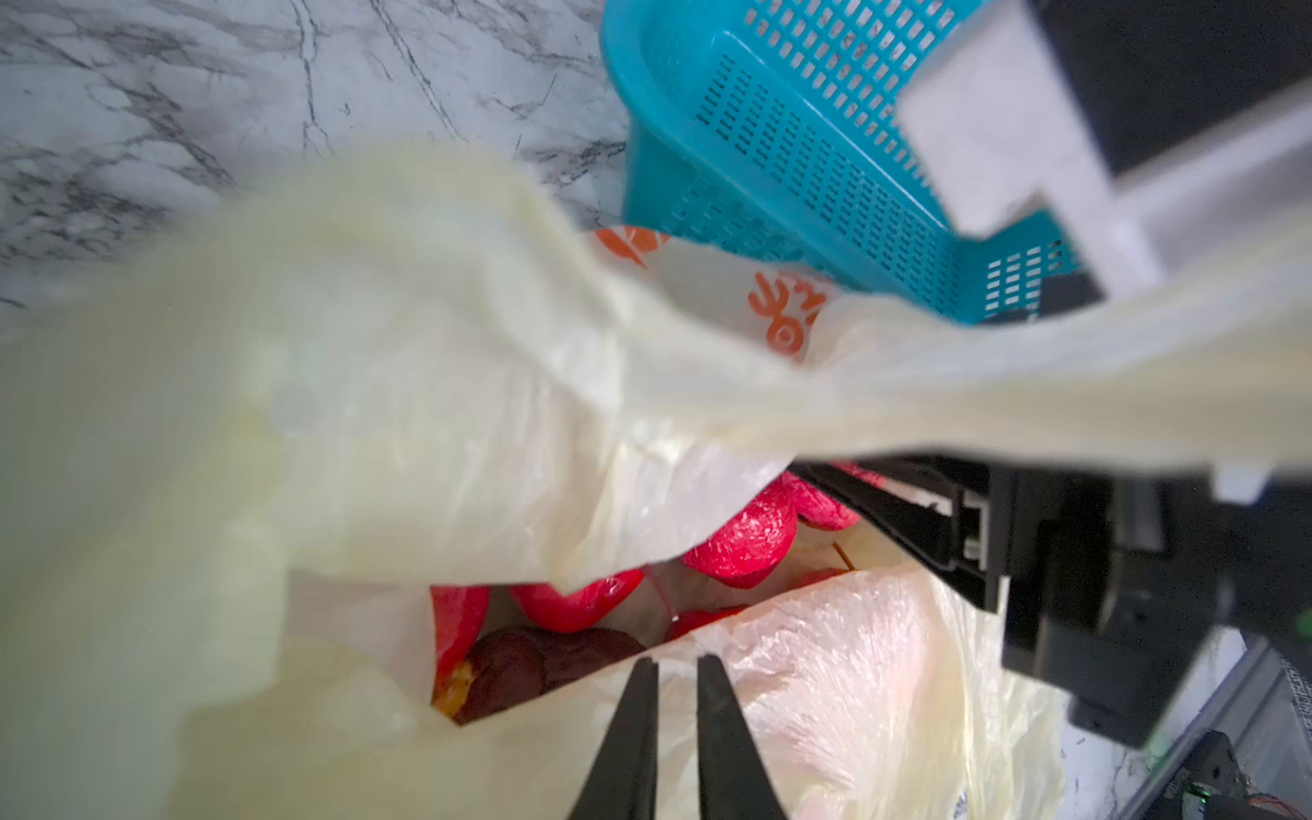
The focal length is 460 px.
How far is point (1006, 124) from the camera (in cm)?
6.7
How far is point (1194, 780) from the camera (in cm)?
35.7
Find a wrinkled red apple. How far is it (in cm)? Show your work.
Location: (745, 551)
Edge pixels: (712, 576), (795, 508)
Size in the image = √((795 - 712)² + (576 - 508)²) = 107 px
Actual size ≈ 4.4 cm
Depth = focal length · actual size / size in the image = 460 · 4.4 / 107 = 18.9 cm
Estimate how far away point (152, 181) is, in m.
0.166
